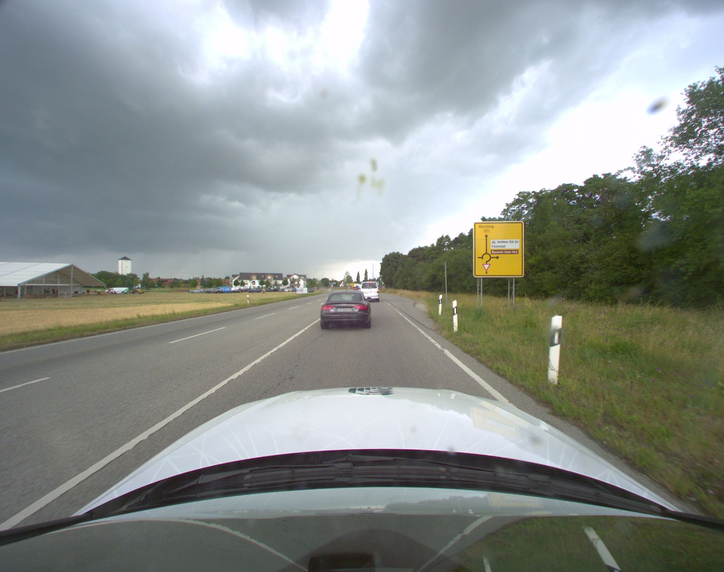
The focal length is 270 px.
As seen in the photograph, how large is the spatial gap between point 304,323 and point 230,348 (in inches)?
181

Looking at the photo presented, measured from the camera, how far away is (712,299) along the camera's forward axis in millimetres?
10988

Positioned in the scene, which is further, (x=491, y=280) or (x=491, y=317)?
(x=491, y=280)

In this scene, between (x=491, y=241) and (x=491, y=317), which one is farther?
(x=491, y=241)

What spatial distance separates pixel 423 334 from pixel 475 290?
23.0 metres

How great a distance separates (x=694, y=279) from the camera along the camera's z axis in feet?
37.5

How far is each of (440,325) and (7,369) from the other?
36.7 ft

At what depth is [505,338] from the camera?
7.83 m

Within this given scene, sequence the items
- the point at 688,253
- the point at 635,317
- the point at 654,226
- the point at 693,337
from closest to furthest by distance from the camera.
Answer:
the point at 693,337 → the point at 635,317 → the point at 688,253 → the point at 654,226

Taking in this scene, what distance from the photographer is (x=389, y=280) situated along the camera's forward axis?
7974 centimetres

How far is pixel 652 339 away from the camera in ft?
19.2

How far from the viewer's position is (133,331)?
1052 centimetres

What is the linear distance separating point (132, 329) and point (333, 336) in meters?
8.96

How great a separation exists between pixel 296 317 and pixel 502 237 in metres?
11.5

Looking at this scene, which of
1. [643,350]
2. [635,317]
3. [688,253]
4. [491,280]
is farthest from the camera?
[491,280]

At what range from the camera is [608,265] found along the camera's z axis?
1491 cm

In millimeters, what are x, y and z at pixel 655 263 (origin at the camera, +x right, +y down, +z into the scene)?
(12899, -905, 12100)

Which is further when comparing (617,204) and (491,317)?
(617,204)

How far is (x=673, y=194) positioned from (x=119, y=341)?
20276mm

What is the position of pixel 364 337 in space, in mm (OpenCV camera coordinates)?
(-93, 1563, 8076)

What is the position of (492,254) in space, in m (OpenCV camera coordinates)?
(6.63, -1.59, 14.35)

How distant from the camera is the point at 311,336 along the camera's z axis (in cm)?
833

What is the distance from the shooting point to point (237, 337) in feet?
27.9
